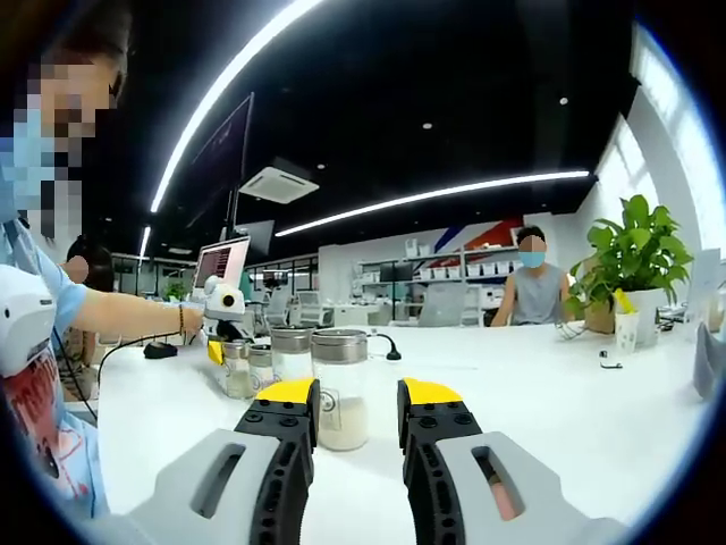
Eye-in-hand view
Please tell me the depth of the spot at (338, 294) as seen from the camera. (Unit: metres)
The spot at (338, 294) sits about 5.372 metres away.
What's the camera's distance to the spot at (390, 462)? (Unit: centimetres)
Maybe 16.6 centimetres.
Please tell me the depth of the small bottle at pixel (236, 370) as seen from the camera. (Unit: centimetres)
Around 30.2 centimetres.
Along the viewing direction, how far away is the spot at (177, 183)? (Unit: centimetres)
Maybe 282.0 centimetres.
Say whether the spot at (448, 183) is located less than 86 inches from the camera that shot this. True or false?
false
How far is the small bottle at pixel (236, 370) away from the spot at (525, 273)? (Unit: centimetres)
My estimate is 171.3 centimetres.
